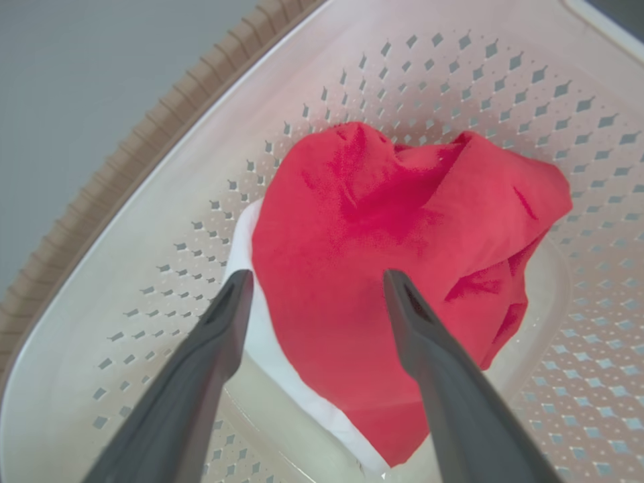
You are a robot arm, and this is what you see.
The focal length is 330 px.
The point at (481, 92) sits 16 cm from the camera.
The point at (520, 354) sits 24 cm from the camera.
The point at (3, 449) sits 11 cm from the camera.
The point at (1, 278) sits 31 cm from the camera.
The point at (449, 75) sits 16 cm from the camera.
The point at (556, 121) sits 15 cm from the camera.
